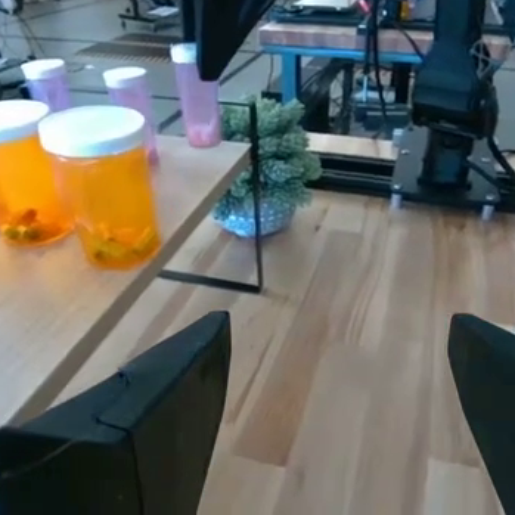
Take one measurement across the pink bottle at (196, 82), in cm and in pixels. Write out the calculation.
Actual size ≈ 6.8 cm
Opposite edges: (190, 43), (207, 147)
Size in pixels = √((207 - 190)² + (147 - 43)²) = 105 px
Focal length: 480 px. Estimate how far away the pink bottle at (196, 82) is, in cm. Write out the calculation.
Depth = focal length × actual size / size in pixels = 480 × 6.8 / 105 = 31.1 cm
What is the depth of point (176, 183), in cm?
31.6
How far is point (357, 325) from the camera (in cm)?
41.6
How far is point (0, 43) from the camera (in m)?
3.874
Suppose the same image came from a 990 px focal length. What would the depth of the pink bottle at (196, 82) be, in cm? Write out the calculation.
Depth = focal length × actual size / size in pixels = 990 × 6.8 / 105 = 64.1 cm
